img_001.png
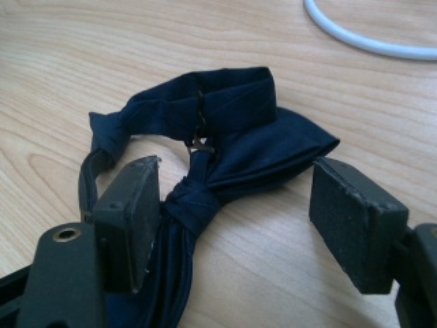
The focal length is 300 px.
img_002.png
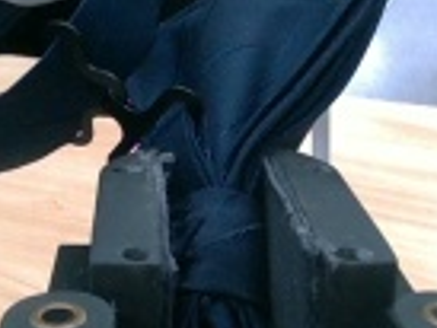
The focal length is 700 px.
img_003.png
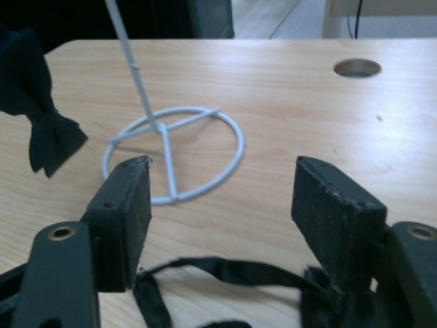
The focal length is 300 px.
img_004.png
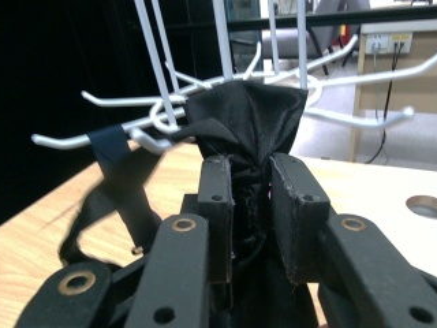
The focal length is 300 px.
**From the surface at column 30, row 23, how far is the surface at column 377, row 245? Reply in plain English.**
It's about 131.7 cm.

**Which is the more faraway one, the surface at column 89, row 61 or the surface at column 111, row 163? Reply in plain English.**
I'd go with the surface at column 89, row 61.

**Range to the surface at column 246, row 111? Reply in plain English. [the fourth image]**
I'd estimate 12.3 cm.

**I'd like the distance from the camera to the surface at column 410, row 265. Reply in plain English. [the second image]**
It's 35.7 cm away.

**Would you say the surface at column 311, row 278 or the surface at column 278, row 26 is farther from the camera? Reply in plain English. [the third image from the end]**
It would be the surface at column 278, row 26.

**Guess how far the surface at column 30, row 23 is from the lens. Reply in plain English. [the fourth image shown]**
Maybe 105.8 cm.

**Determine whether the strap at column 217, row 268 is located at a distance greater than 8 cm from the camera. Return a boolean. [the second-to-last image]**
true

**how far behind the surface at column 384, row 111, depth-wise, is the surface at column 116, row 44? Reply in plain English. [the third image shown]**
By about 25.2 cm.

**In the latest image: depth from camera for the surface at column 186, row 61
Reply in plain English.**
132.2 cm from the camera.

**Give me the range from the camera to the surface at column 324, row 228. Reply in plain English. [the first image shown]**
The camera is 9.6 cm from the surface at column 324, row 228.

